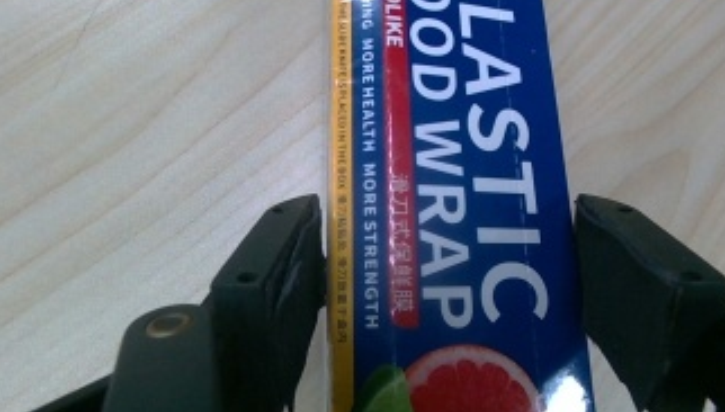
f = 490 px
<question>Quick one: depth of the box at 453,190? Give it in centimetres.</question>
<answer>about 8.5 centimetres</answer>
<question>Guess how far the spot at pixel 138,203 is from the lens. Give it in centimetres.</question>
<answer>about 14.4 centimetres</answer>
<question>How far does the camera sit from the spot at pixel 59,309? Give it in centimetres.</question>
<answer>about 13.5 centimetres</answer>
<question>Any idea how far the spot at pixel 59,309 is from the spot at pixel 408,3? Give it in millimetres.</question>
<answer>about 118 millimetres</answer>
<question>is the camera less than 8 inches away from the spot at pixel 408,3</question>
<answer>yes</answer>
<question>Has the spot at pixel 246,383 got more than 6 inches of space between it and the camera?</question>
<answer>no</answer>
